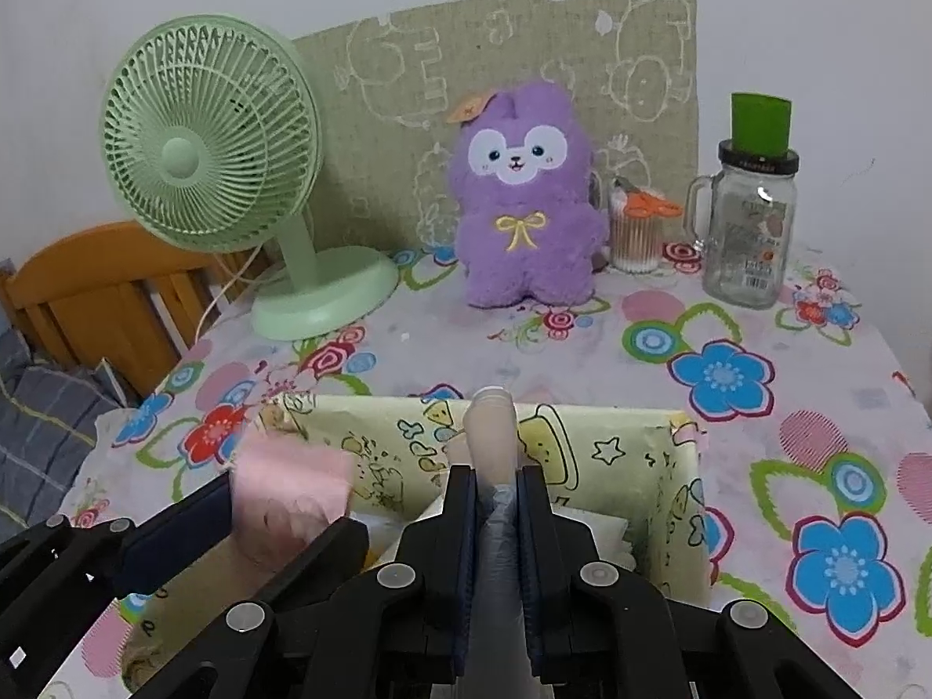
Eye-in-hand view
If things can only be pushed leftward in the camera's view, which of the purple plush toy at 529,227 or the green lid at 760,117 should be pushed to widen the gap between them?
The purple plush toy
Would a computed width ratio of the green lid at 760,117 over the purple plush toy at 529,227 above one be a mistake?
Yes
If the purple plush toy at 529,227 were turned to face the green lid at 760,117, would it be facing to the right or left in the photo?
Right
If a label said the green lid at 760,117 is shorter than the purple plush toy at 529,227, would the label be inaccurate?
No
If a banner gradually covered the image from the bottom up, which of the purple plush toy at 529,227 or the green lid at 760,117 would be hidden first?
The purple plush toy
